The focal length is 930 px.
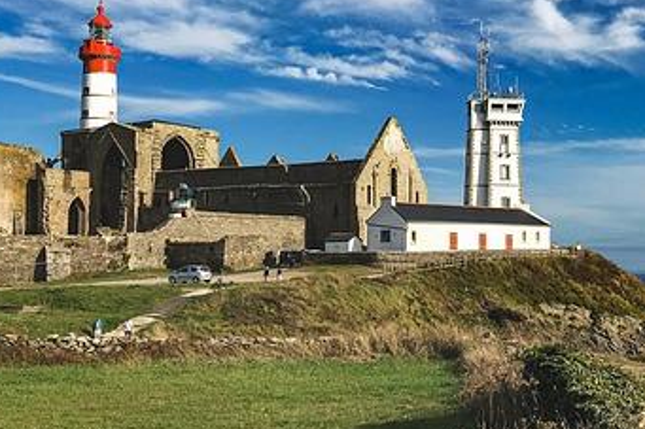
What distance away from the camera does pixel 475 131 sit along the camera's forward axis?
244 ft

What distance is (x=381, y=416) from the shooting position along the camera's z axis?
15.2 m

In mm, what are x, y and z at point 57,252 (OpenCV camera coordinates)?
(-11945, 1721, 44136)

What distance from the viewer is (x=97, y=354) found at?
79.5 ft

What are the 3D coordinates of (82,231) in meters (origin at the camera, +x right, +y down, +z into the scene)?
(-16.10, 1.15, 65.39)

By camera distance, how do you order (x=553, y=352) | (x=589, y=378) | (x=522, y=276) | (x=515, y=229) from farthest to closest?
(x=515, y=229) → (x=522, y=276) → (x=553, y=352) → (x=589, y=378)

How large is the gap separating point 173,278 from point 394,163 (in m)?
25.1

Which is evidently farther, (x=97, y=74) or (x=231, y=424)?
(x=97, y=74)

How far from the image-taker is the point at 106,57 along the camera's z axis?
7419 centimetres

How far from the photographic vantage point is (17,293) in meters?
35.4

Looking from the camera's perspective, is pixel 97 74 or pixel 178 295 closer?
pixel 178 295

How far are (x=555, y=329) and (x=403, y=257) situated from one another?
9.07 meters

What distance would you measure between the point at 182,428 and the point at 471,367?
26.1 ft

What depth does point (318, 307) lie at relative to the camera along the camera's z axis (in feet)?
121

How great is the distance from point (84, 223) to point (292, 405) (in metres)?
51.4

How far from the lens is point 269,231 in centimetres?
5631

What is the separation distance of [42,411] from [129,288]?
2016 centimetres

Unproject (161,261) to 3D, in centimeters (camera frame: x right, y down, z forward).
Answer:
(-813, 242, 4896)

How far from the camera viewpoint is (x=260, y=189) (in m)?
63.2

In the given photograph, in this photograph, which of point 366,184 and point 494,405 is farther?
point 366,184

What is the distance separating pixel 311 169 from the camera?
6240 cm

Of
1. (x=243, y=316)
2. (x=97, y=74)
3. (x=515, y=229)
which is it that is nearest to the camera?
(x=243, y=316)

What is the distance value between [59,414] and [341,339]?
1280 centimetres
